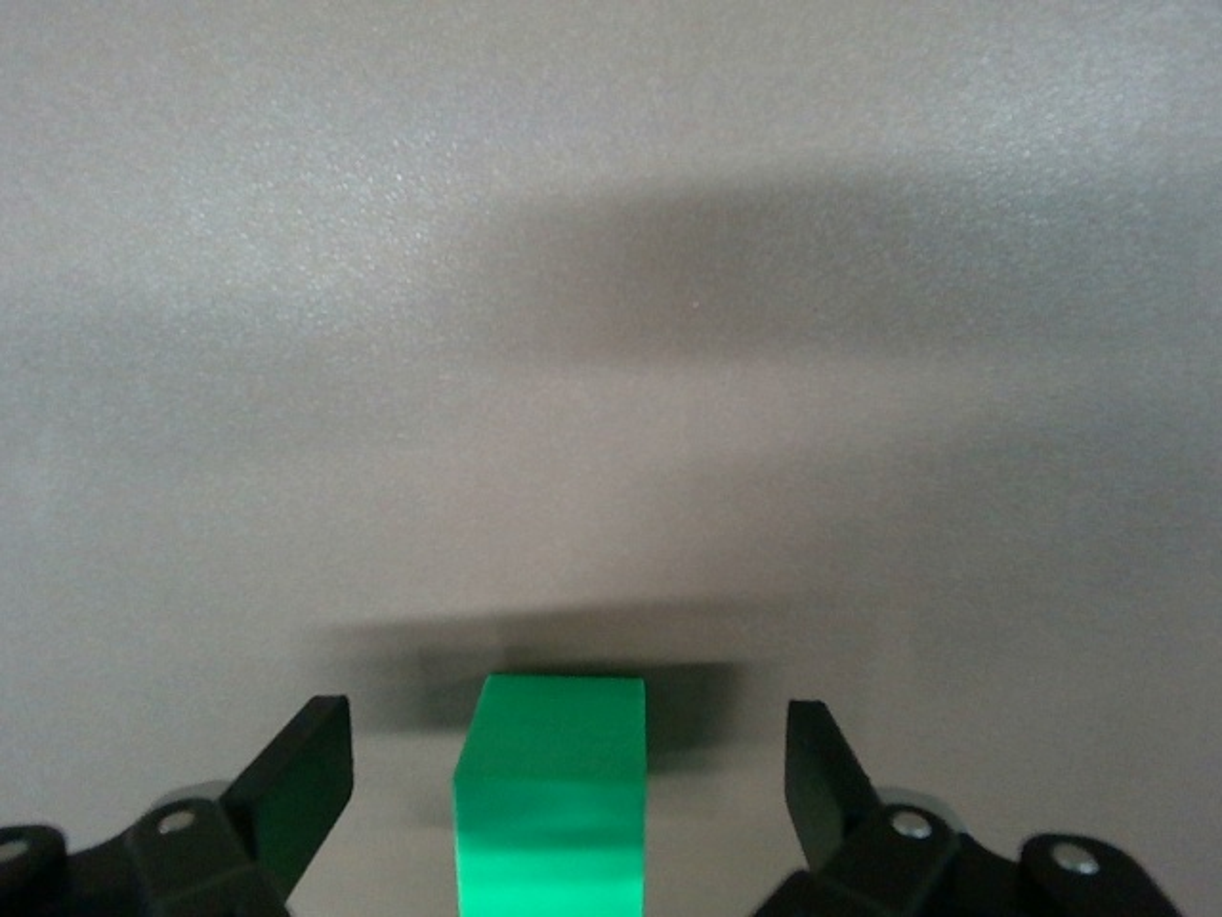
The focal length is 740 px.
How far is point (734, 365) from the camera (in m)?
0.144
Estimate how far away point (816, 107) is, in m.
0.131
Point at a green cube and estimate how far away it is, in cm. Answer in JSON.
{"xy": [548, 778], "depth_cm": 13.0}
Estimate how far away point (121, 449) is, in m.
0.153
